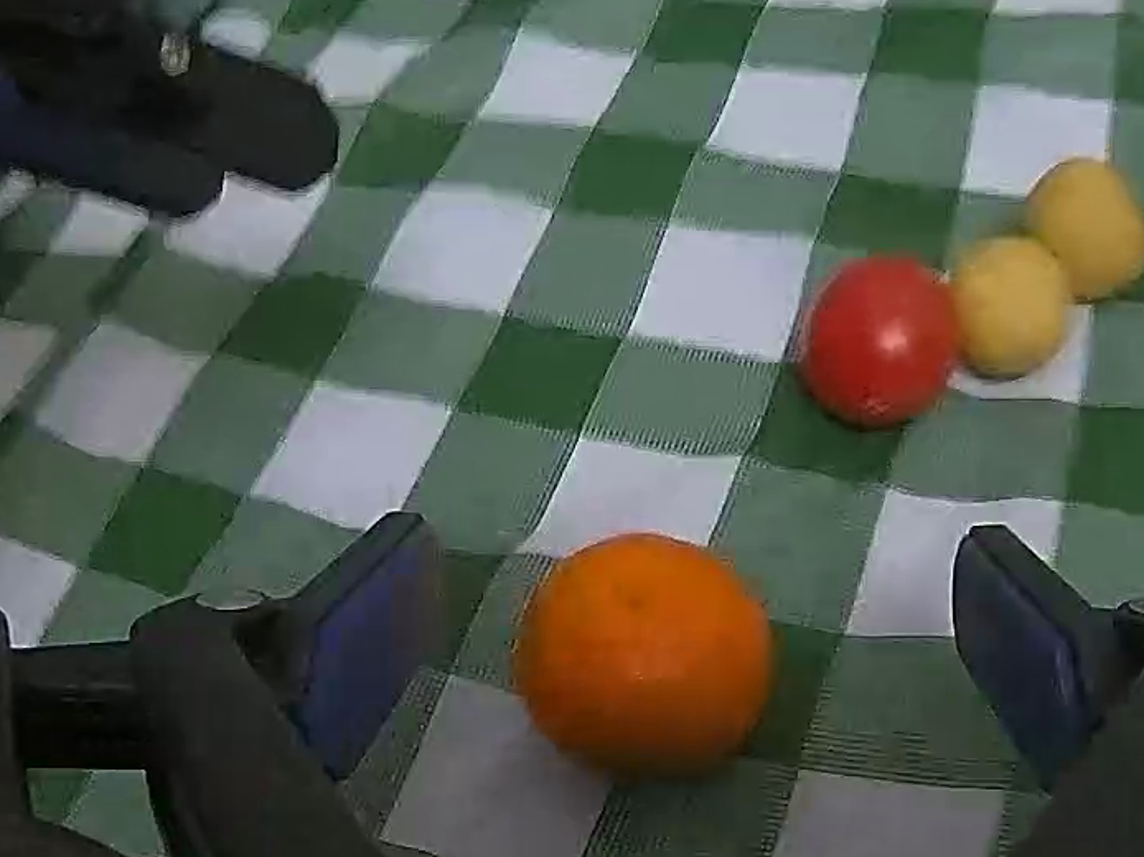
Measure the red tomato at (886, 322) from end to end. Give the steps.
True span ≈ 3.3 cm
Opposite edges: (853, 424), (908, 259)
Span in the image = √((908 − 853)² + (424 − 259)²) = 174 px
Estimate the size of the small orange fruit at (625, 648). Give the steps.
True span ≈ 3.8 cm
Opposite edges: (525, 611), (766, 701)
Span in the image = √((766 − 525)² + (701 − 611)²) = 257 px
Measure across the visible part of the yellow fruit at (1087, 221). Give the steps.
True span ≈ 2.9 cm
Opposite edges: (1050, 169), (1132, 284)
Span in the image = √((1132 − 1050)² + (284 − 169)²) = 141 px
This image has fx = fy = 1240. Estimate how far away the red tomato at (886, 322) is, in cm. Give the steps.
Distance = focal length × true span ÷ span in the image = 1240 × 3.3 ÷ 174 = 23.5 cm
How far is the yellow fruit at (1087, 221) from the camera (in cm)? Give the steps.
Distance = focal length × true span ÷ span in the image = 1240 × 2.9 ÷ 141 = 25.5 cm
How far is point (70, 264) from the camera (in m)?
0.294
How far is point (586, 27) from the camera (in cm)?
33.2
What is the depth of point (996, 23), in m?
0.309
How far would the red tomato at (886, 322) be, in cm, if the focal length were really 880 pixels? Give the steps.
Distance = focal length × true span ÷ span in the image = 880 × 3.3 ÷ 174 = 16.7 cm
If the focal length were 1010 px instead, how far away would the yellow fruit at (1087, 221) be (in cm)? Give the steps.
Distance = focal length × true span ÷ span in the image = 1010 × 2.9 ÷ 141 = 20.8 cm
